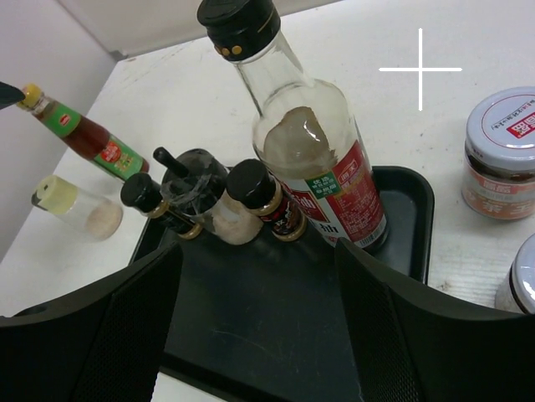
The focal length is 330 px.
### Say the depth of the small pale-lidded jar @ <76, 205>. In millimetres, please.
~446 millimetres

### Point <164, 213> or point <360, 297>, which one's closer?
point <360, 297>

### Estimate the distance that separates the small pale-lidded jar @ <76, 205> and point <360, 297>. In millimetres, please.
~448 millimetres

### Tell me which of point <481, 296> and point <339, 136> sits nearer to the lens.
point <339, 136>

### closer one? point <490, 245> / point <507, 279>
point <507, 279>

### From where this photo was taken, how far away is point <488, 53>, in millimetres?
~356 millimetres

